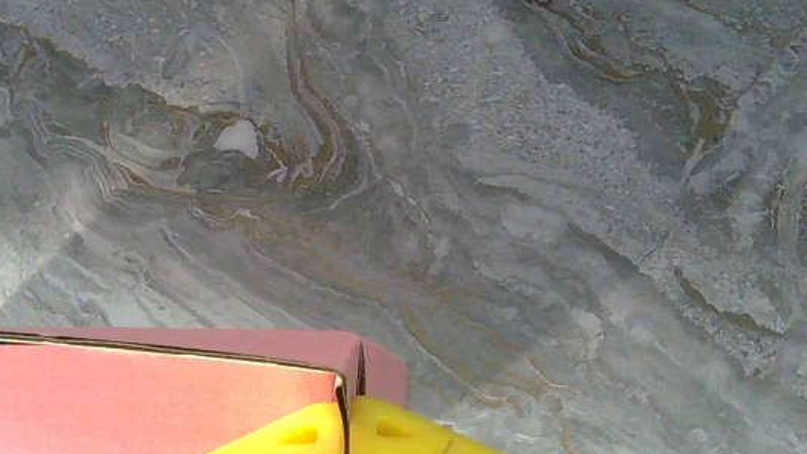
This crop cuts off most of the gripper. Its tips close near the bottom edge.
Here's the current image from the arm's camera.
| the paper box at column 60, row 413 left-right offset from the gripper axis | 0.055 metres to the left. |
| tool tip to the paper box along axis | 0.018 metres. |
